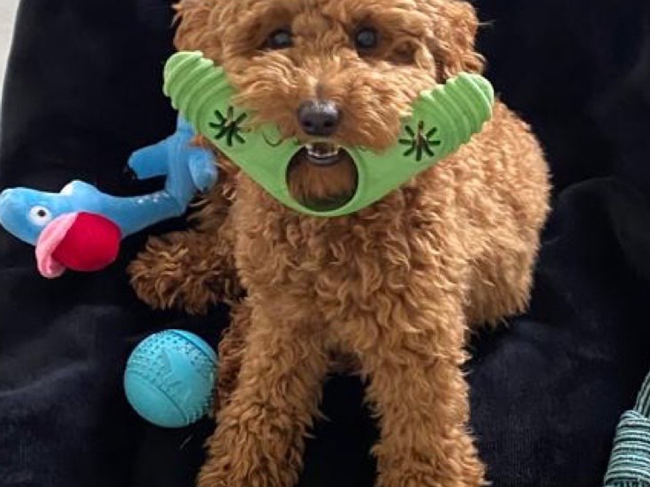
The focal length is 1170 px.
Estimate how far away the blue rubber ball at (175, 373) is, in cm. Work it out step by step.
Edges: (170, 329), (170, 428)
True size ≈ 10.8 cm
Apparent size = 428 - 329 = 99 px
Depth = focal length · true size / apparent size = 1170 · 10.8 / 99 = 127.6 cm
